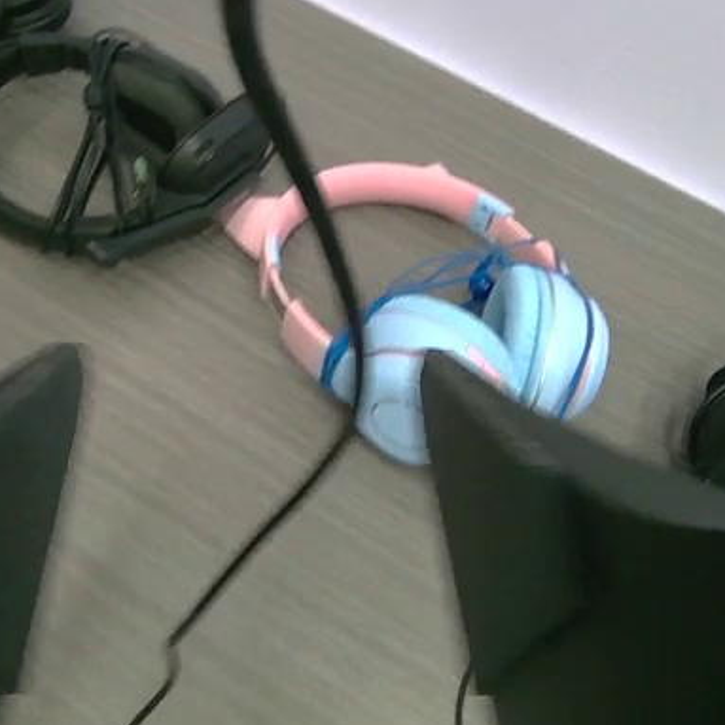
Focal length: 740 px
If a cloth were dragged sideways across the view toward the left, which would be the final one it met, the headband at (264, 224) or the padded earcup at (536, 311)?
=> the headband
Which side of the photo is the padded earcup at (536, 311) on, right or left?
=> right
